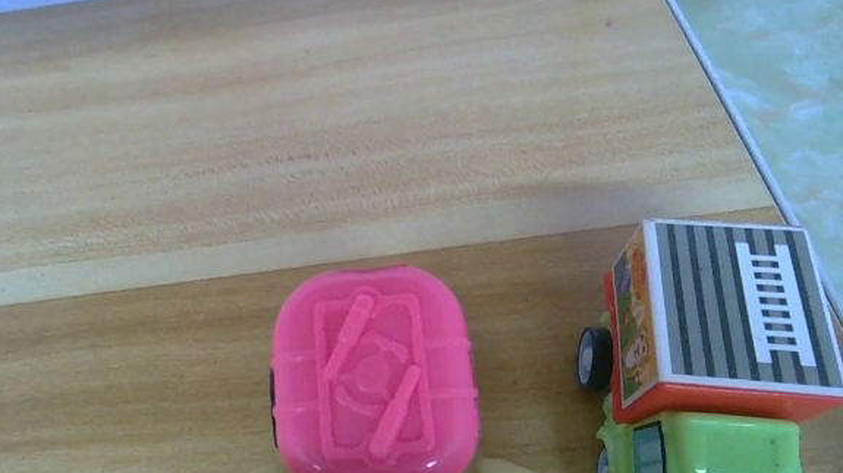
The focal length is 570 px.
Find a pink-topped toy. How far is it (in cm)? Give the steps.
Position in the image: (376, 394)
Endpoints: (274, 396), (473, 377)
Size in pixels = √((473 - 274)² + (396 - 377)²) = 200 px
Physical size ≈ 2.4 cm
Depth = focal length · physical size / size in pixels = 570 · 2.4 / 200 = 6.8 cm
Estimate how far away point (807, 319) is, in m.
0.09
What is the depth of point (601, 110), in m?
0.15
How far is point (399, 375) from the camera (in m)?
0.07
